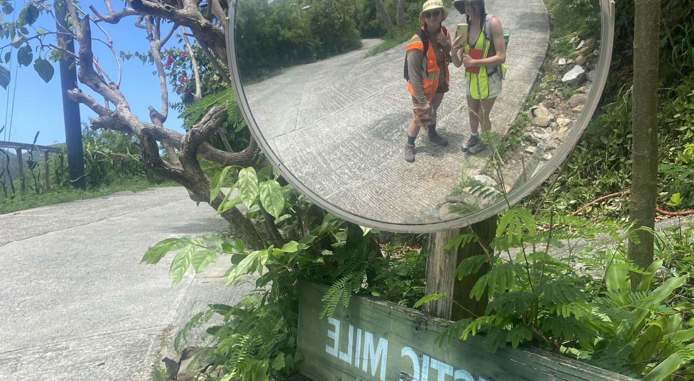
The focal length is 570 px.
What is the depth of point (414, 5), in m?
1.103
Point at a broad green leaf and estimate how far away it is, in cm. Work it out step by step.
Pixel: (161, 250)
Endpoints: (140, 262), (180, 239)
Size in pixels = √((180 − 140)² + (262 − 239)²) = 46 px
True size ≈ 12.0 cm
Distance = focal length × true size ÷ size in pixels = 570 × 12.0 ÷ 46 = 148.7 cm
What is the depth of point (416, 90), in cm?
109.8
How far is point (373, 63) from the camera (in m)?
1.163
